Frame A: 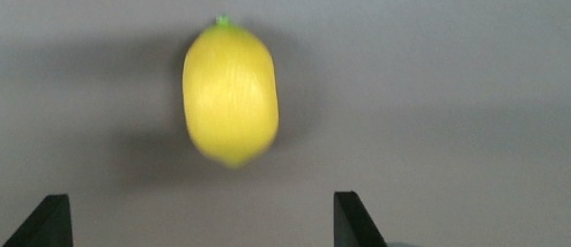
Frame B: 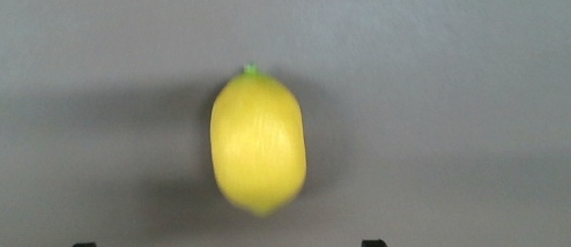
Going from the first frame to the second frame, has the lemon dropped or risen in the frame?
Dropped
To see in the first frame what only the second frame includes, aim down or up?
Up
